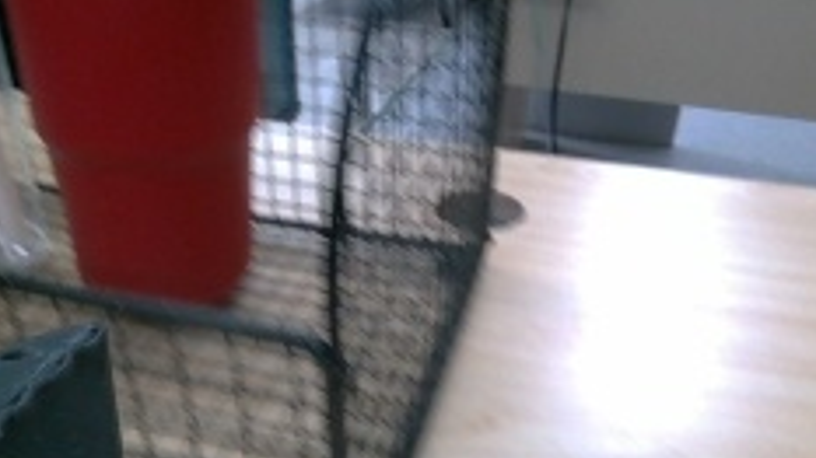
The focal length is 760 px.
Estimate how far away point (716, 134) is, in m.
2.229
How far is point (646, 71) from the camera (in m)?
1.494
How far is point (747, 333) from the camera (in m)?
0.323
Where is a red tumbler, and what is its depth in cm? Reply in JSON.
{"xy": [145, 106], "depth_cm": 24.9}
